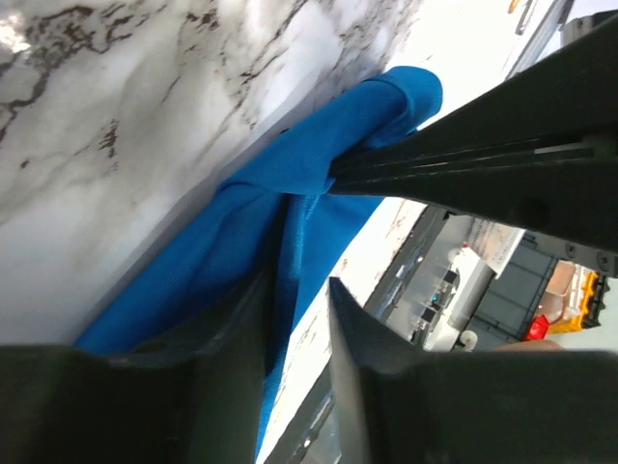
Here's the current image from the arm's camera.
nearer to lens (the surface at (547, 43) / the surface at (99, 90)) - The surface at (99, 90)
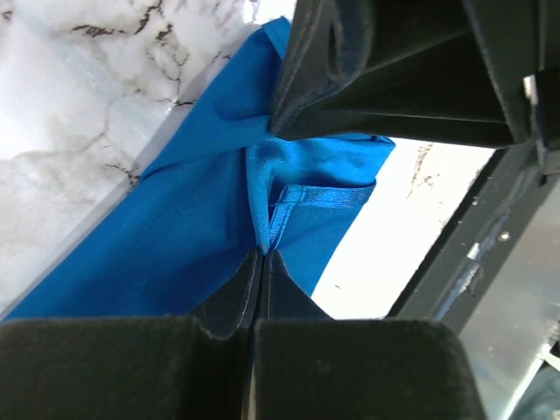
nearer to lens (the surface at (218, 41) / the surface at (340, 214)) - The surface at (218, 41)
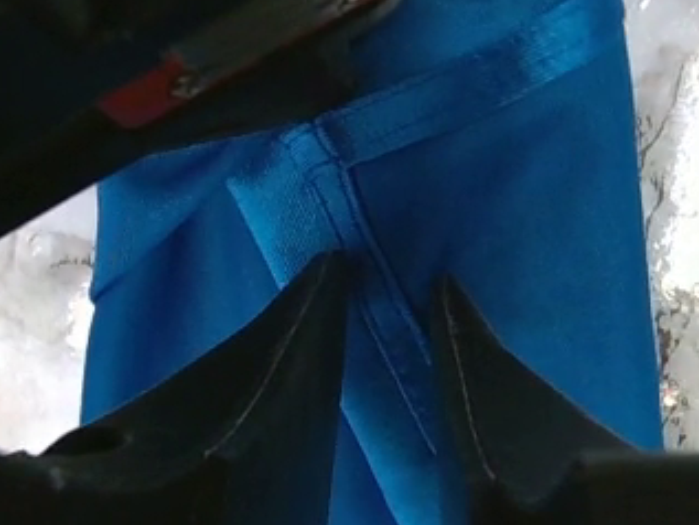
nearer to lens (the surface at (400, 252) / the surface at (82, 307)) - The surface at (400, 252)
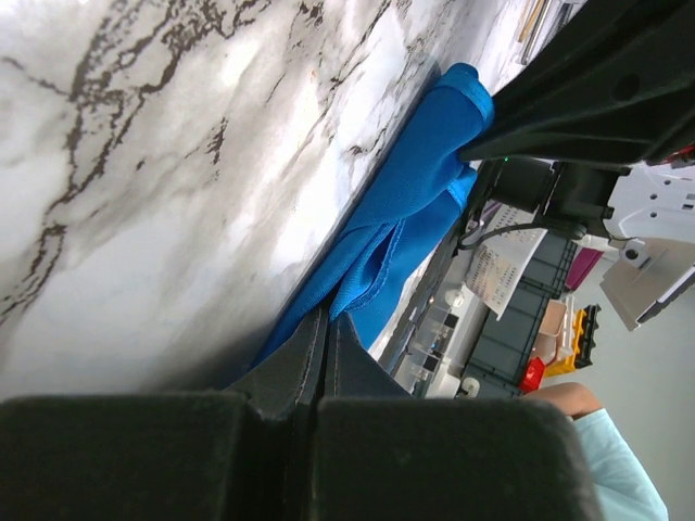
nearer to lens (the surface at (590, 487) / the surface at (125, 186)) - The surface at (590, 487)
